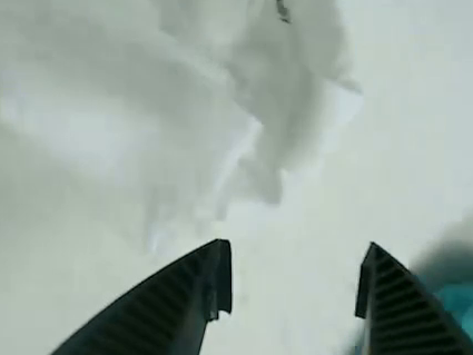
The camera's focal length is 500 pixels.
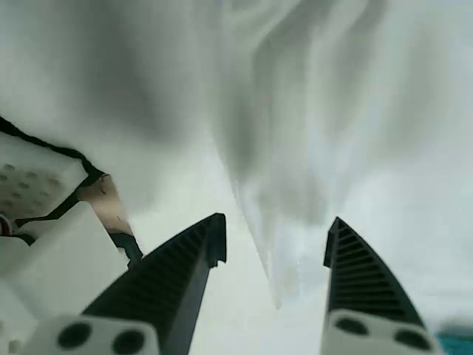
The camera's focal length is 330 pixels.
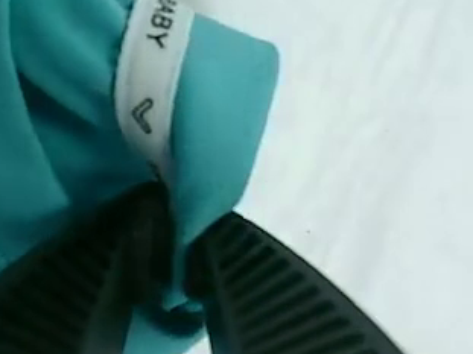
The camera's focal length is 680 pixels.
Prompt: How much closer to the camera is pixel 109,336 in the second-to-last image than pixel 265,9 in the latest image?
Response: 0.077 m

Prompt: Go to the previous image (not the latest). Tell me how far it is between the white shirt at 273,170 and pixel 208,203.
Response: Roughly 0.036 m

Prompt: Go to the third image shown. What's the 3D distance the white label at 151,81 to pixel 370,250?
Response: Roughly 0.073 m

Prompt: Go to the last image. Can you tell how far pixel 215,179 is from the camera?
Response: Roughly 0.127 m

